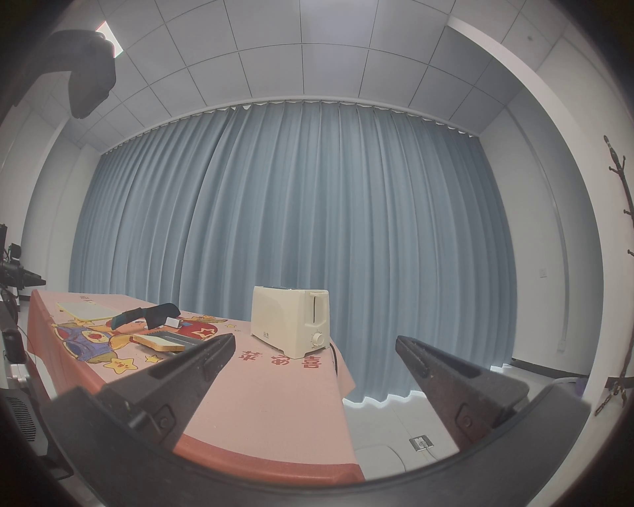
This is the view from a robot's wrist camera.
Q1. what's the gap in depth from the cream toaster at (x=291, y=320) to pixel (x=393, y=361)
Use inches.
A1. 27.4in

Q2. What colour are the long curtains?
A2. The curtains are a greyish blue.

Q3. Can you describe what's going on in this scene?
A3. A wide fisheye view looks past two dark gripper fingers into a room with a tiled ceiling and a wall of curtains. A table draped in a pink, cartoon-decorated cloth holds a kitchen appliance and a small pile of other items.

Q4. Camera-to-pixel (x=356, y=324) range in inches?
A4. 45.0in

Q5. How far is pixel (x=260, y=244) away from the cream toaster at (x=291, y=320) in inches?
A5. 36.9in

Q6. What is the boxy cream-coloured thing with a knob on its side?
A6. A toaster.

